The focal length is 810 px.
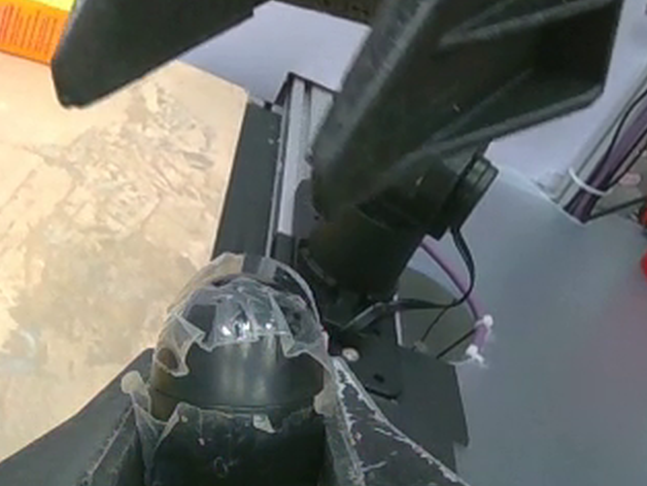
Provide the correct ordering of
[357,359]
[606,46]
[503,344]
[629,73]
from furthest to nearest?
[629,73] > [503,344] > [357,359] > [606,46]

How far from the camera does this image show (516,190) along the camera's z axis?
769 millimetres

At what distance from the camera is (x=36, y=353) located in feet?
1.22

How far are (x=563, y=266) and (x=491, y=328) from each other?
160 millimetres

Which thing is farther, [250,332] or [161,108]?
[161,108]

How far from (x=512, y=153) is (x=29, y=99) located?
1.500ft

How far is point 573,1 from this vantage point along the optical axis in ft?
0.55

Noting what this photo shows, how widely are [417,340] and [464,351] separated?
1.37 inches

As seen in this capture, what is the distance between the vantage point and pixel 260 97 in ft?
2.52

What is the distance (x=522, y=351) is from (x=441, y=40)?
0.43 meters

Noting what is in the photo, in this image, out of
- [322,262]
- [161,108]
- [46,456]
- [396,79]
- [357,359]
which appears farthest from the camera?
[161,108]

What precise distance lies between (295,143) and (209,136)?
80mm

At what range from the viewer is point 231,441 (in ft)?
0.32

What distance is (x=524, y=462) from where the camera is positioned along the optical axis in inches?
18.08

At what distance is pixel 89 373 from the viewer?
376 millimetres

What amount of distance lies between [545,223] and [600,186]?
0.08 metres

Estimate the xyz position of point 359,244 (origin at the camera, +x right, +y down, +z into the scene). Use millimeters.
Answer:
(21, 1, 474)

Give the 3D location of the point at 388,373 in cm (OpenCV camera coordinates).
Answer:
(3.7, 7.5, 46.2)

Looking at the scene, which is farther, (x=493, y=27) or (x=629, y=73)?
(x=629, y=73)

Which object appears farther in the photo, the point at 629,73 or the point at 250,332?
the point at 629,73

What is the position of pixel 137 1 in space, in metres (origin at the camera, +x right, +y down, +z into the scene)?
(-0.044, -0.057, 0.187)

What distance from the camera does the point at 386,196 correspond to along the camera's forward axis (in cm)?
44.9

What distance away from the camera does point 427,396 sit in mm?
464
